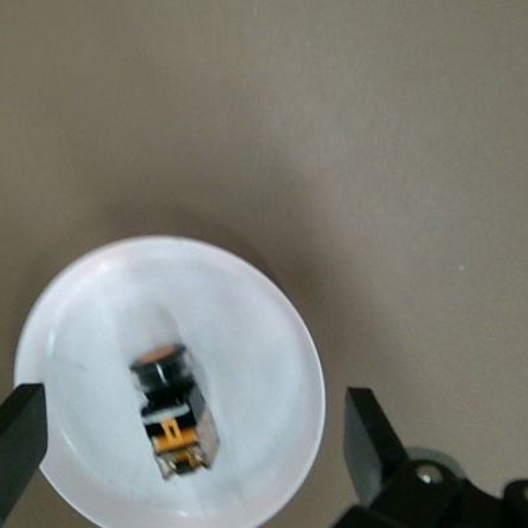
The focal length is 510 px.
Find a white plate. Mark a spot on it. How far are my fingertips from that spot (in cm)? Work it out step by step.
Where the fingertips would meet: pixel (200, 399), depth ≈ 16.4 cm
White plate: pixel (146, 291), depth ≈ 30.5 cm
Ahead = object depth − fingertip depth = 30.5 − 16.4 = 14.1 cm
Right of the fingertips ≈ -4.1 cm
Down from the fingertips ≈ -1.3 cm
Distance = √(ahead² + right² + down²) = √(14.1² + (-4.1)² + (-1.3)²) = 14.7 cm
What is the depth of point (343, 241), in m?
0.296
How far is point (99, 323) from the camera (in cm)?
31.0
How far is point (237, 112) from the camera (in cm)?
30.0
